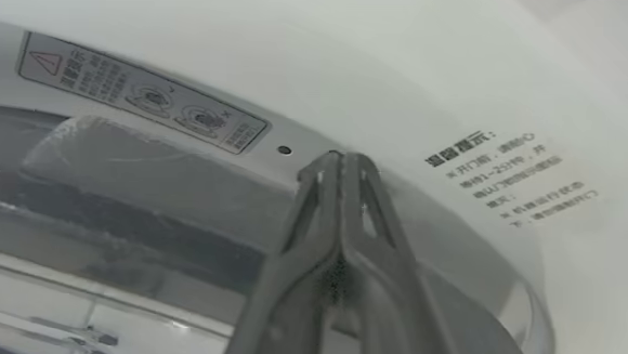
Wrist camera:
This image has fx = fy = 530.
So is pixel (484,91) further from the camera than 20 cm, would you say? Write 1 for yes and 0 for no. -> 0
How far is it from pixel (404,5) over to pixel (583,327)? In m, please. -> Approx. 0.182 m
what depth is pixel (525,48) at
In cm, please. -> Approx. 13.4 cm
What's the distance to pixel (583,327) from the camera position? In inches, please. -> Approx. 9.4 in
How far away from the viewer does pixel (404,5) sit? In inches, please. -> Approx. 5.0 in
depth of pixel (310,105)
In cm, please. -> Approx. 15.7 cm
